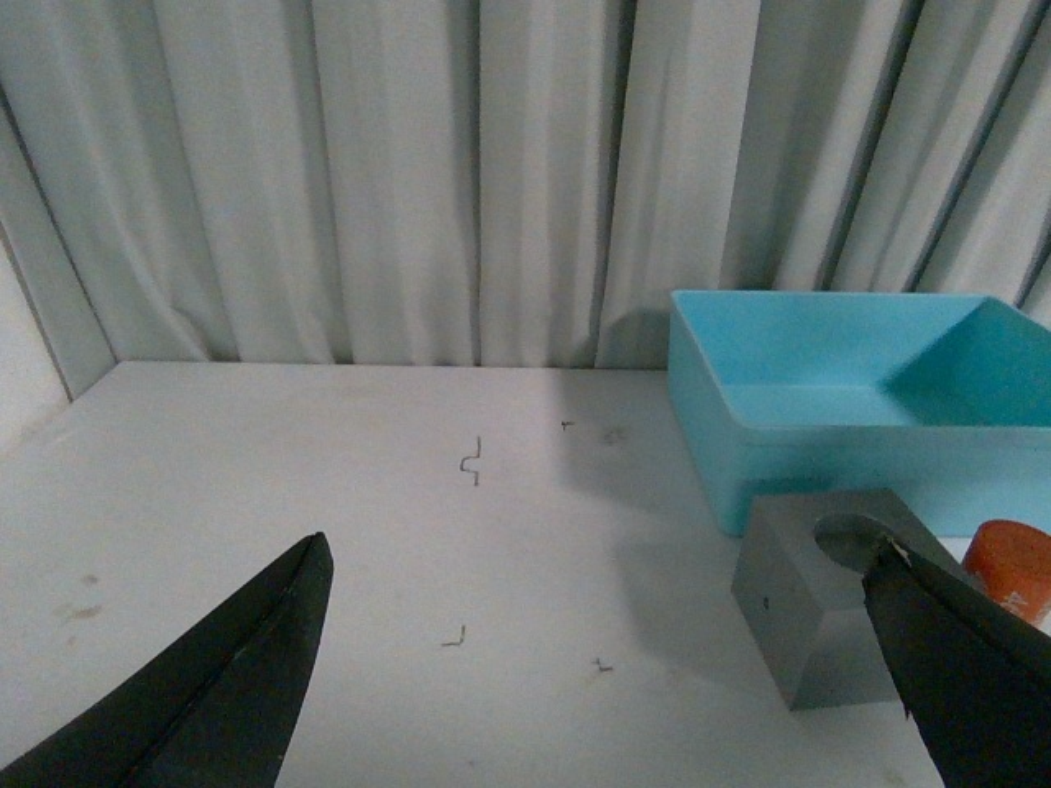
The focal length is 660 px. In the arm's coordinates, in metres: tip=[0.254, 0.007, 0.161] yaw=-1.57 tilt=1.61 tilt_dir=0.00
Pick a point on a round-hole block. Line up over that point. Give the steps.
Round-hole block: at (831, 618)
Going straight down, the gripper lands: below the picture
Error right in the picture: about 0.148 m
Error up in the picture: about 0.151 m
Picture right, in the arm's axes = (cos(yaw), sin(yaw)) = (cos(-1.57), sin(-1.57)) = (0.001, -1.000)
Picture up, in the arm's axes = (-sin(yaw), cos(yaw)) = (1.000, 0.001)
Move = error right * picture right + error up * picture up = 0.148 * (0.001, -1.000) + 0.151 * (1.000, 0.001) = (0.151, -0.148) m
Goal = tip + move = (0.254, 0.007) + (0.151, -0.148) = (0.405, -0.141) m
Distance to move = sqrt(0.151^2 + (-0.148)^2) = 0.211 m
Lined up to begin with (within 0.02 m)? 0.211 >= 0.02, so no
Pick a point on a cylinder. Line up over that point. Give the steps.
Cylinder: at (1009, 568)
Going straight down, the gripper lands: below the picture
Error right in the picture: about 0.259 m
Error up in the picture: about 0.185 m
Picture right, in the arm's axes = (cos(yaw), sin(yaw)) = (cos(-1.57), sin(-1.57)) = (0.001, -1.000)
Picture up, in the arm's axes = (-sin(yaw), cos(yaw)) = (1.000, 0.001)
Move = error right * picture right + error up * picture up = 0.259 * (0.001, -1.000) + 0.185 * (1.000, 0.001) = (0.185, -0.259) m
Goal = tip + move = (0.254, 0.007) + (0.185, -0.259) = (0.439, -0.252) m
Distance to move = sqrt(0.185^2 + (-0.259)^2) = 0.318 m
Lined up to begin with (within 0.02 m)? 0.318 >= 0.02, so no
